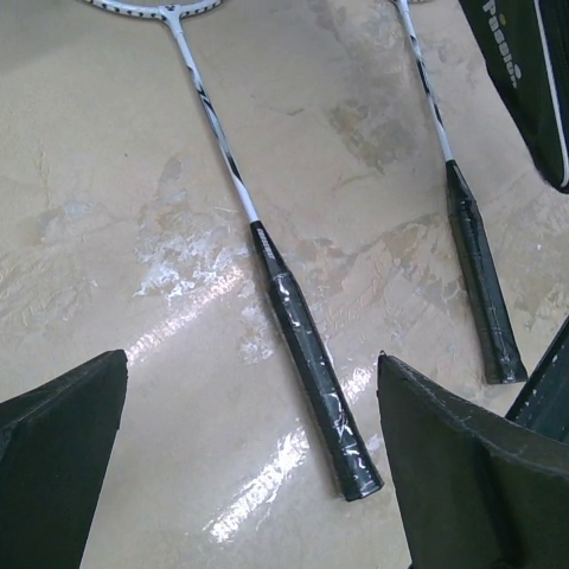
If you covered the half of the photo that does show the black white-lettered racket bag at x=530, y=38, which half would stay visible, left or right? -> left
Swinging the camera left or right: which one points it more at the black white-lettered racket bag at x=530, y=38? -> right
